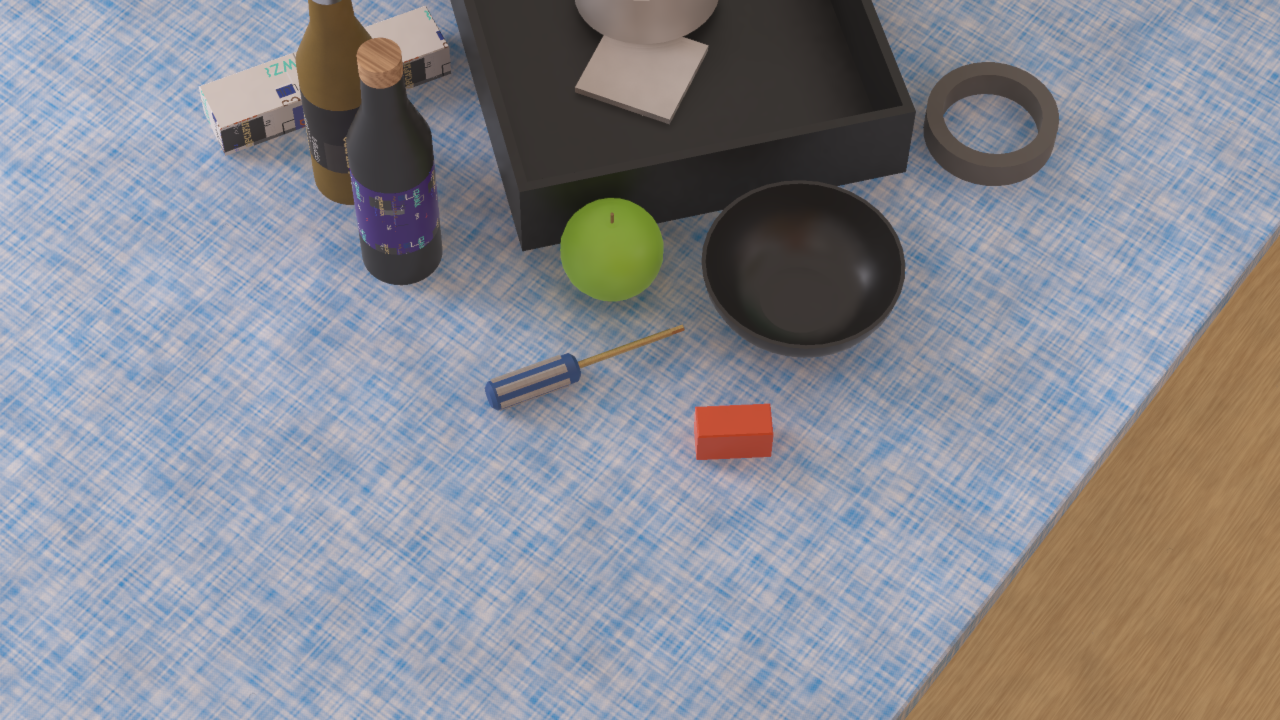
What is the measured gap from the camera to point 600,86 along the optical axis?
6.516ft

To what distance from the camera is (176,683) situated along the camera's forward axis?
1723 millimetres

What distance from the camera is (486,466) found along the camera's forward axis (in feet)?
5.96

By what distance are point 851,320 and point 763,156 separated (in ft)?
0.45

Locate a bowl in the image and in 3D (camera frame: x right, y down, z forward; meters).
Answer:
[803,268], at (0.121, -0.068, 1.904)

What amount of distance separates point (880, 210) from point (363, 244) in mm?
389

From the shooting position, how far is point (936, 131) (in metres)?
1.95

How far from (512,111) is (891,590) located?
0.49 metres

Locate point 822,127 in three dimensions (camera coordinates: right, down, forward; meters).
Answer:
(0.134, -0.171, 1.885)

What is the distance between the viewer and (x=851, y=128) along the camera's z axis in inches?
74.43

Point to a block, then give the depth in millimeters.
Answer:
[733,431], 1794 millimeters

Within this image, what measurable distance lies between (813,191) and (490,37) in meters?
0.30

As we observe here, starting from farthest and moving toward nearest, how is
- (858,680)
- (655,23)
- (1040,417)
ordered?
1. (655,23)
2. (1040,417)
3. (858,680)

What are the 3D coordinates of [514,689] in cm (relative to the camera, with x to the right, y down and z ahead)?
(-8.4, 22.1, 172.3)

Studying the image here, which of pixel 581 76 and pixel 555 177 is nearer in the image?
pixel 555 177

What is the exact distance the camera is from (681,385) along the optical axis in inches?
72.94

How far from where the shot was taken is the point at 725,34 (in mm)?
2023

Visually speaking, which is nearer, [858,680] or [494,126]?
[858,680]

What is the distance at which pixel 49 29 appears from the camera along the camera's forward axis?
202.2 centimetres
